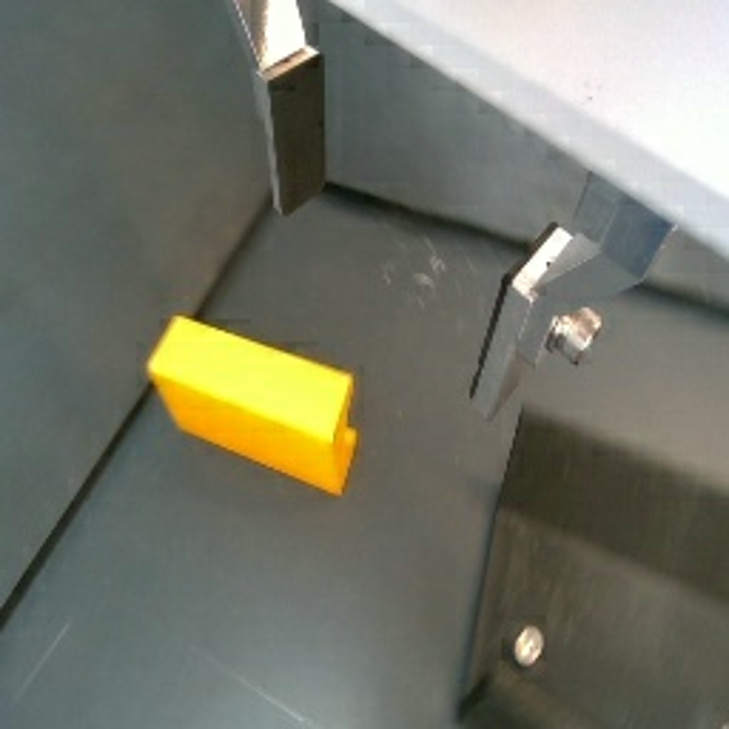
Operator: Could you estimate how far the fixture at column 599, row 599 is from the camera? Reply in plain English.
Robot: About 202 mm from the camera.
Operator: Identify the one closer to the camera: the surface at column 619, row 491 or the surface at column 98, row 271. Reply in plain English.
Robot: The surface at column 619, row 491, by the look of it.
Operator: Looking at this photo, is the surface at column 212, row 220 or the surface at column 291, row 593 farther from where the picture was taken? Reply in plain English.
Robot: The surface at column 212, row 220 is further.
